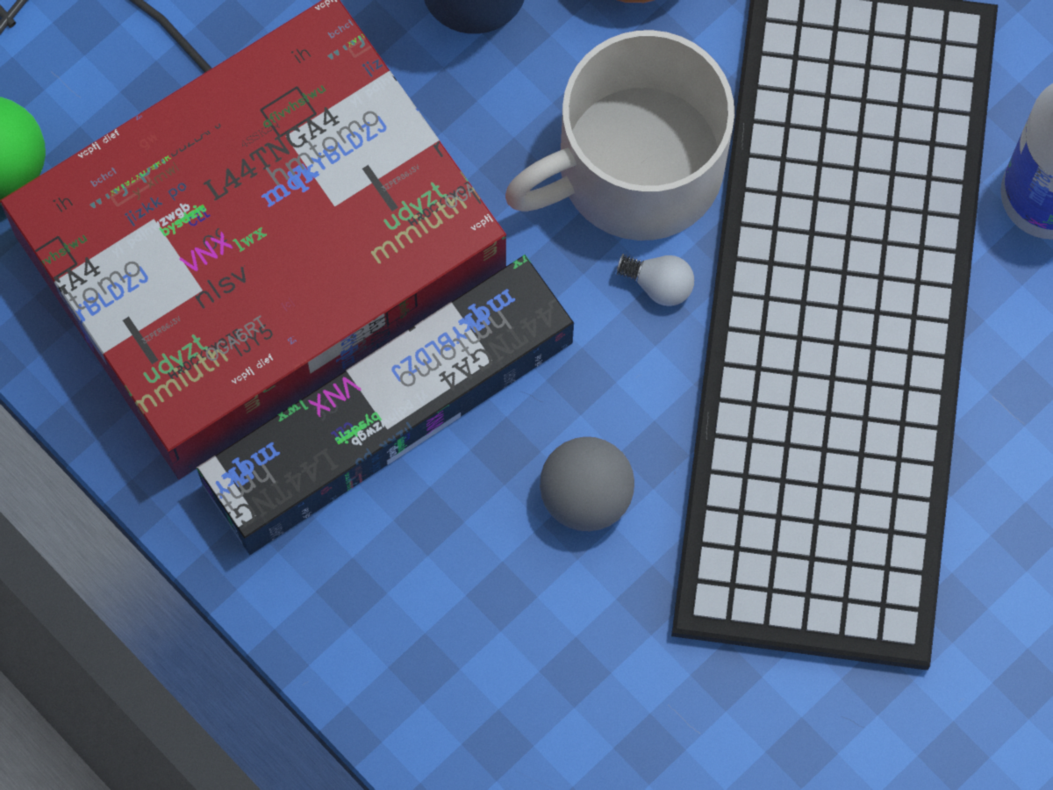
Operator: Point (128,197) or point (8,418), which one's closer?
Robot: Point (128,197)
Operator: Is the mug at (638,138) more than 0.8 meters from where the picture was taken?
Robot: Yes
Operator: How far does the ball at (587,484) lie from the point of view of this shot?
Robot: 1.69 meters
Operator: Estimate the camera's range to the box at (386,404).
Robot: 1.70 meters
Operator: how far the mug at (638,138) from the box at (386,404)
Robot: 0.20 meters
